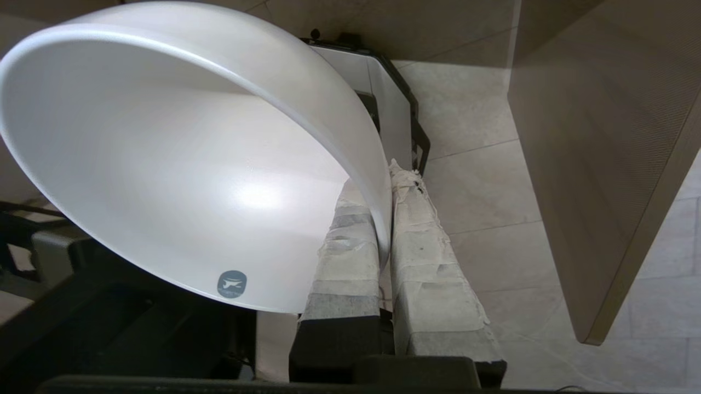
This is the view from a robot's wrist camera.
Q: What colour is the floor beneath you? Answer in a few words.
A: Light greyish beige
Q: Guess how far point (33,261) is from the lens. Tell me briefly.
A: Point (33,261) is at a depth of 47.4 centimetres.
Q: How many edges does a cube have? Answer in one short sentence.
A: A cube has twelve edges.
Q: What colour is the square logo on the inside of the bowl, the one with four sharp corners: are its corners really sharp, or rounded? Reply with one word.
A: Rounded
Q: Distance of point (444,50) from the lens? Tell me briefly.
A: The camera sees point (444,50) at a depth of 107.3 centimetres.
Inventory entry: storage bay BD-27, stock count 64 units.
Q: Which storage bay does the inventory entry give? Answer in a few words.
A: Storage bay BD-27
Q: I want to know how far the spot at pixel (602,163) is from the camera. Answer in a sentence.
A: The distance from the camera to the spot at pixel (602,163) is 35.6 centimetres.
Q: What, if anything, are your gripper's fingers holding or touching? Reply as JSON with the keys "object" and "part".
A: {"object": "bowl", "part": "rim"}
